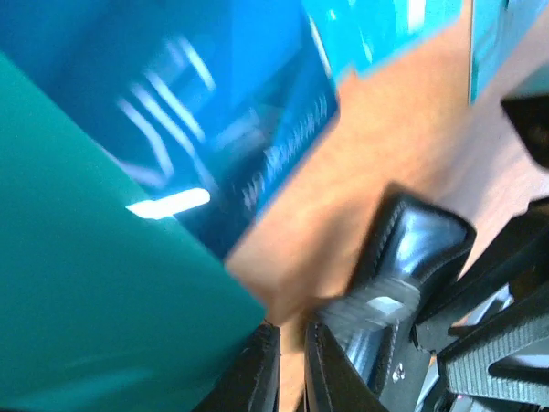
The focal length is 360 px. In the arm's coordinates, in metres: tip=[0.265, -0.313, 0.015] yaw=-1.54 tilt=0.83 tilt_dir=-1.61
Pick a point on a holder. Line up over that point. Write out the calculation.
Holder: pixel (416, 242)
Where the gripper would land: (275, 331)
Error right in the image: about 0.062 m
Error up in the image: about 0.005 m
Image right, in the arm's axes = (cos(yaw), sin(yaw)) = (cos(-1.54), sin(-1.54)) = (0.031, -1.000)
Image up, in the arm's axes = (-sin(yaw), cos(yaw)) = (1.000, 0.031)
Move = error right * image right + error up * image up = 0.062 * (0.031, -1.000) + 0.005 * (1.000, 0.031) = (0.007, -0.062) m
New position = tip + move = (0.265, -0.313) + (0.007, -0.062) = (0.272, -0.375) m
Length of the move = sqrt(0.007^2 + (-0.062)^2) = 0.062 m
Lined up before moving (within 0.02 m)? 0.062 >= 0.02, so no
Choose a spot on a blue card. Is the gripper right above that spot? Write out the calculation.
Blue card: pixel (209, 109)
Where the gripper would land: (275, 331)
Error right in the image: about -0.016 m
Error up in the image: about 0.064 m
Image right, in the arm's axes = (cos(yaw), sin(yaw)) = (cos(-1.54), sin(-1.54)) = (0.031, -1.000)
Image up, in the arm's axes = (-sin(yaw), cos(yaw)) = (1.000, 0.031)
Move = error right * image right + error up * image up = -0.016 * (0.031, -1.000) + 0.064 * (1.000, 0.031) = (0.064, 0.018) m
New position = tip + move = (0.265, -0.313) + (0.064, 0.018) = (0.329, -0.295) m
Length of the move = sqrt(0.064^2 + 0.018^2) = 0.066 m
Lined up (within 0.02 m)? 0.066 >= 0.02, so no
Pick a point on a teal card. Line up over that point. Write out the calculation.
Teal card: pixel (92, 301)
Where the gripper would land: (275, 331)
Error right in the image: about -0.040 m
Error up in the image: about 0.039 m
Image right, in the arm's axes = (cos(yaw), sin(yaw)) = (cos(-1.54), sin(-1.54)) = (0.031, -1.000)
Image up, in the arm's axes = (-sin(yaw), cos(yaw)) = (1.000, 0.031)
Move = error right * image right + error up * image up = -0.040 * (0.031, -1.000) + 0.039 * (1.000, 0.031) = (0.038, 0.041) m
New position = tip + move = (0.265, -0.313) + (0.038, 0.041) = (0.303, -0.272) m
Length of the move = sqrt(0.038^2 + 0.041^2) = 0.056 m
Lined up before moving (within 0.02 m)? 0.056 >= 0.02, so no
